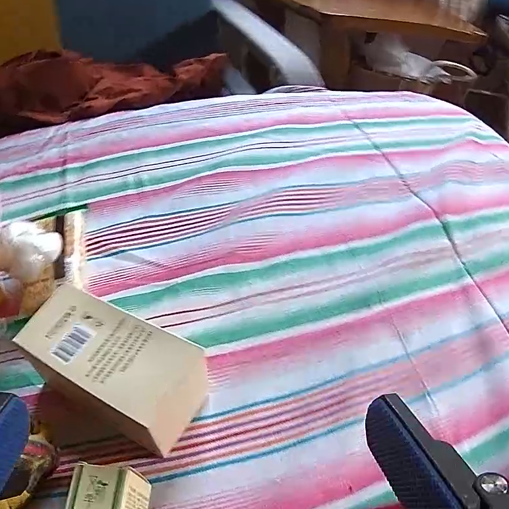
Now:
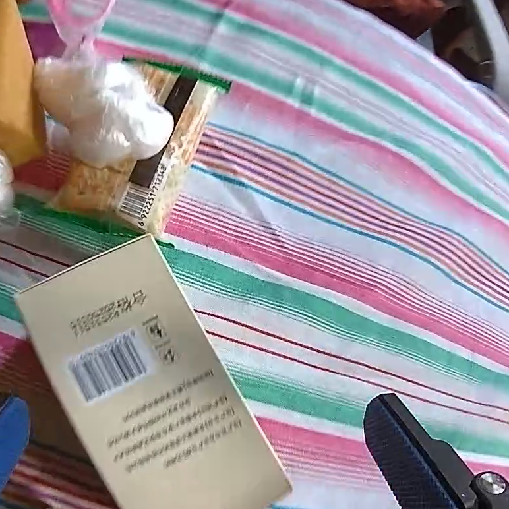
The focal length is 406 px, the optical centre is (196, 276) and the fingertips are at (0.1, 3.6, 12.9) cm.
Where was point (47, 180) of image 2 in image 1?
[13, 310]
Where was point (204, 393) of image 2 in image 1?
[125, 330]
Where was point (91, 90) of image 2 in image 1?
[8, 240]
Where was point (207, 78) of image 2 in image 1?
[73, 209]
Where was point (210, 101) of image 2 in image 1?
[80, 219]
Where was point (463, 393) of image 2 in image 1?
[355, 269]
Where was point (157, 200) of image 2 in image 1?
[74, 279]
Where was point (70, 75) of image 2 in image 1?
out of view
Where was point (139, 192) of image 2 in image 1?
[62, 281]
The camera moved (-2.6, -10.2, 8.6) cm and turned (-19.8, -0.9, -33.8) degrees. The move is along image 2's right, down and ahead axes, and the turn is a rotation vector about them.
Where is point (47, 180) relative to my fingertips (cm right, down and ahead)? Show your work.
In image 1: (13, 310)
Lens distortion: noticeable, but triangulation still works here
Without the rotation = (13, 310) rotated by (19.8, 0.9, 33.8) degrees = (62, 60)
Shift in y = 60 - 180 = -120 px
Pixels from centre = 60 - 276 = -216 px
Depth = (focal length * move down - pixels from centre * move ahead) / shift = (406 * (-10.2) - (-216) * 8.6) / (-120) = (-4141.2 - (-1857.6)) / (-120) = -2283.6 / (-120) = 19.0 cm
Right of the camera ~ -7.5 cm
Down from the camera ~ -4.8 cm
From the fingertips = (right, down, depth) - fingertips = (-7.5, -4.8, 19.0) - (0.1, 3.6, 12.9) = (-7.6, -8.4, 6.1) cm
Would the fingertips close on that exact spot? no
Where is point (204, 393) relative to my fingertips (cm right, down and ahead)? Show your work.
In image 1: (125, 330)
Lens distortion: small
Without the rotation = (125, 330) rotated by (19.8, 0.9, 33.8) degrees = (152, 147)
Shift in y = 147 - 393 = -246 px
Pixels from centre = 147 - 276 = -129 px
Depth = (focal length * move down - pixels from centre * move ahead) / shift = (406 * (-10.2) - (-129) * 8.6) / (-246) = (-4141.2 - (-1109.4)) / (-246) = -3031.8 / (-246) = 12.3 cm
Right of the camera = (x - centre x) * depth / focal length = (204 - 196) * 12.3 / 406 = 0.2 cm
Down from the camera = (y - centre y) * depth / focal length = (393 - 276) * 12.3 / 406 = 3.5 cm
From the fingertips = (right, down, depth) - fingertips = (0.2, 3.5, 12.3) - (0.1, 3.6, 12.9) = (0.1, -0.1, -0.6) cm
Would the fingertips close on that exact spot? yes
